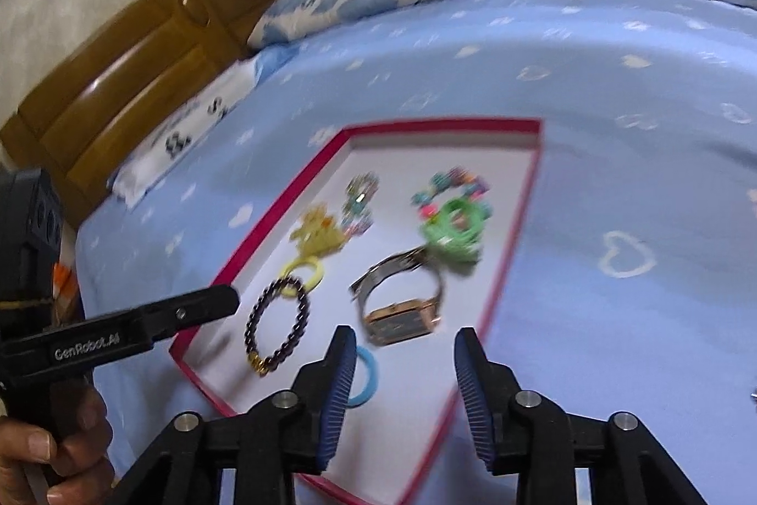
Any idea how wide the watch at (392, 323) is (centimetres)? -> About 5.7 cm across.
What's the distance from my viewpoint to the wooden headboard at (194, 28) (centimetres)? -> It's 92.2 cm away.
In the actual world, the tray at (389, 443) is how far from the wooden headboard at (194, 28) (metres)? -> The distance is about 1.462 m.
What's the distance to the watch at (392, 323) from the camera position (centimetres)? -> Approximately 18.1 cm.
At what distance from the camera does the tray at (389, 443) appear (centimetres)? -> I'd estimate 15.1 cm.
